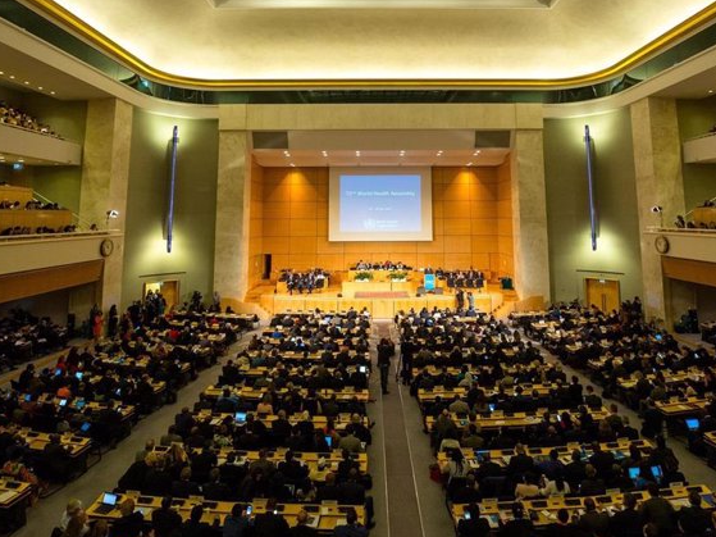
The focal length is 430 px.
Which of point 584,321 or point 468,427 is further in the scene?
point 584,321

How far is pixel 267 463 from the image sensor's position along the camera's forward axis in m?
6.54

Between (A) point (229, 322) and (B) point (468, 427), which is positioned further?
(A) point (229, 322)

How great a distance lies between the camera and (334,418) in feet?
28.0

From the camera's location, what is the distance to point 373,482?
741cm

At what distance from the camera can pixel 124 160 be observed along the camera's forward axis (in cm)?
1924

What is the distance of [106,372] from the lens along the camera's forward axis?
1147 cm

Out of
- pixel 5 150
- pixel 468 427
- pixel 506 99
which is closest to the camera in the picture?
pixel 468 427

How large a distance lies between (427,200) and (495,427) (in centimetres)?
1925

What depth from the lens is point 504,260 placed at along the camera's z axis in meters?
25.2

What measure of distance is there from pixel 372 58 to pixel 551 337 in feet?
48.9

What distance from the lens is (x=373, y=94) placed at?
21542 mm

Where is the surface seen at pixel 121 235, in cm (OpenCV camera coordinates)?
(-1004, -142, 1899)

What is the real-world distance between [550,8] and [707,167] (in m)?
9.38

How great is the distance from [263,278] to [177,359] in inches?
563

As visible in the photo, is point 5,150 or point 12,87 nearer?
point 5,150

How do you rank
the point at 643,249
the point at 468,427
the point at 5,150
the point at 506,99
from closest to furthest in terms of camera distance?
the point at 468,427
the point at 5,150
the point at 643,249
the point at 506,99

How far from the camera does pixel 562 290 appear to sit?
21.0 metres

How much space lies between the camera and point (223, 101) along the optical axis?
2214cm

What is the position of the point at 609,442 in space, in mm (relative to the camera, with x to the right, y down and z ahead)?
(4366, 3025, 7102)

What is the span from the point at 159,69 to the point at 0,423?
1790cm

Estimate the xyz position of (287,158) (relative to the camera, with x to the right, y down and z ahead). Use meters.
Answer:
(-4.07, -6.47, 25.45)

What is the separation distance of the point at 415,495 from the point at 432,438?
1.56 m
